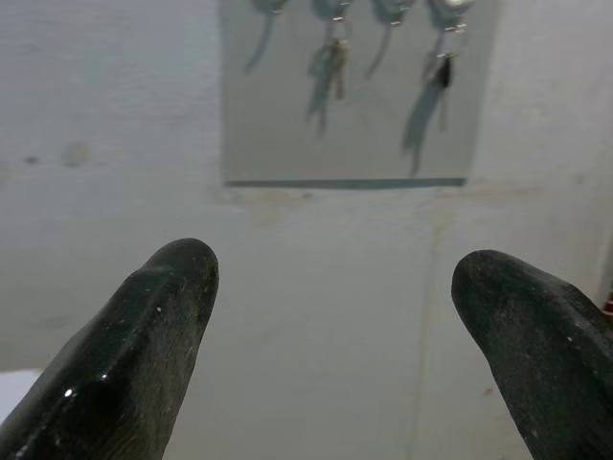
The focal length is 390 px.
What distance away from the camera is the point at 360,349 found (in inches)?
21.47

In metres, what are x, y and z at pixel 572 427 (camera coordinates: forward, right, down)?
(0.064, 0.042, 0.033)

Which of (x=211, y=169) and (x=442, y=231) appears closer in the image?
(x=211, y=169)

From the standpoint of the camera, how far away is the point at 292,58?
0.39m

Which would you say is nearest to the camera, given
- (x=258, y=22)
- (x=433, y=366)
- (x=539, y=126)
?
(x=258, y=22)

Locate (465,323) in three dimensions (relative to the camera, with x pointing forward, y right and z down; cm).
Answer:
(9.9, 3.9, 2.4)

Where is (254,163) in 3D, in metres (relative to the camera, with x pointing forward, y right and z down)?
(0.424, -0.062, -0.070)

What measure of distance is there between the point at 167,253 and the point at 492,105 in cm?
46.8

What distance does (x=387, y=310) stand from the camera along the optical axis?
0.53 m

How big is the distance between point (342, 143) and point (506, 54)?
212mm

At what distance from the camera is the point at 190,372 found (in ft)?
0.28

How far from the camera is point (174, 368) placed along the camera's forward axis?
7.6 cm

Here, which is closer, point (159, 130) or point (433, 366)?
point (159, 130)

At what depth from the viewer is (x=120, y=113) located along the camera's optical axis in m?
0.38

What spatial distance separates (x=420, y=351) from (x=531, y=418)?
0.53 m

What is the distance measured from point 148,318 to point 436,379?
608 millimetres

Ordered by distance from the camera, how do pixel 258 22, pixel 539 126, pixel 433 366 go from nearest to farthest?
pixel 258 22
pixel 539 126
pixel 433 366

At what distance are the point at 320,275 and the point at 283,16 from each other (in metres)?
0.29

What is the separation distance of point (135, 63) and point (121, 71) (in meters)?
0.02

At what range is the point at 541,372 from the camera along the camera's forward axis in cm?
7.0

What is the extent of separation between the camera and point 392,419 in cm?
60.2

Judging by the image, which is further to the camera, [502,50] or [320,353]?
[320,353]

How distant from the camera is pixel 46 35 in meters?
0.35
